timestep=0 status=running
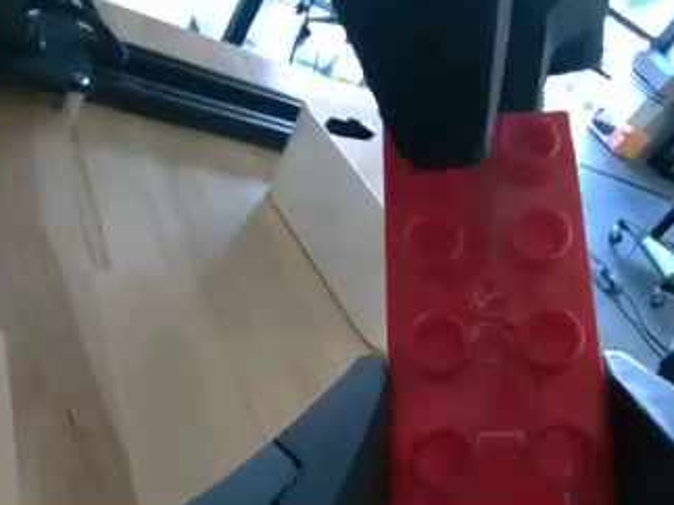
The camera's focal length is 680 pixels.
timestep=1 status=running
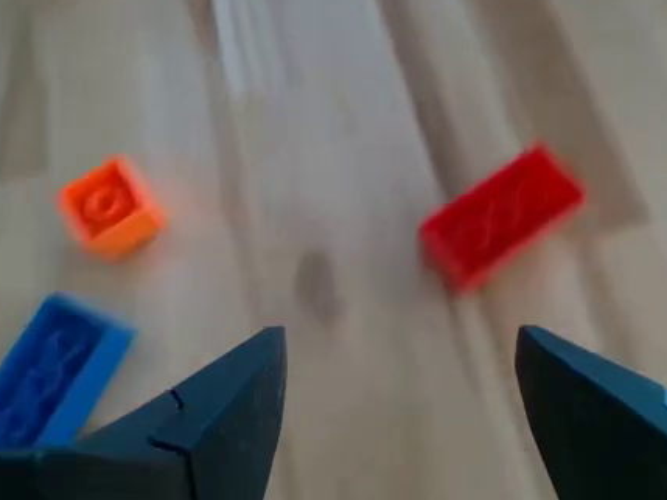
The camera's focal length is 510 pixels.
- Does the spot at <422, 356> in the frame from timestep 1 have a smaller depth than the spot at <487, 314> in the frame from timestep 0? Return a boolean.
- false
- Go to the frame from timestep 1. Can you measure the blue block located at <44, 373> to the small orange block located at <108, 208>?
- around 7.2 centimeters
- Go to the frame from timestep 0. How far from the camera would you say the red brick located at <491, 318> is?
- around 9.6 centimeters
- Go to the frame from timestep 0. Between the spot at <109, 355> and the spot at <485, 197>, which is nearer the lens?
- the spot at <485, 197>
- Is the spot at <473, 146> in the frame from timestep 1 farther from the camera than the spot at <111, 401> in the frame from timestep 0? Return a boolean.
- false
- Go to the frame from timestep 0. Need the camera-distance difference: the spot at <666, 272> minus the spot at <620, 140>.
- around -134.4 centimeters
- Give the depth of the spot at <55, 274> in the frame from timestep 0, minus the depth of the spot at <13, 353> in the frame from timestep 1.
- 17.5 centimeters
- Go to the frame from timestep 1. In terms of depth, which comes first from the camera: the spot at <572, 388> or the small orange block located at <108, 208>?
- the spot at <572, 388>
